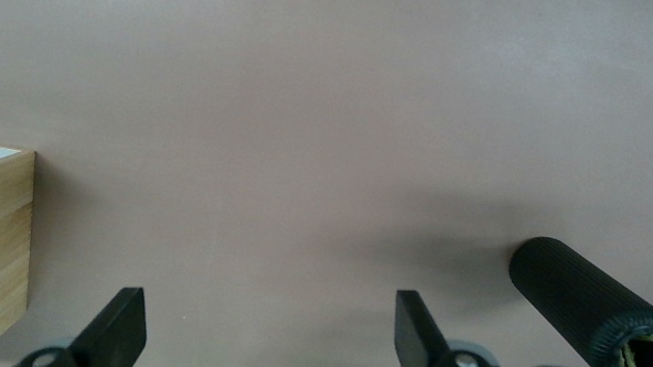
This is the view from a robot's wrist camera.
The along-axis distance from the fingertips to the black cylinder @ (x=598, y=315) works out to 260mm.
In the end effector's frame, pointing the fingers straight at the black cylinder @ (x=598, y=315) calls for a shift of 323mm to the right and 152mm down.
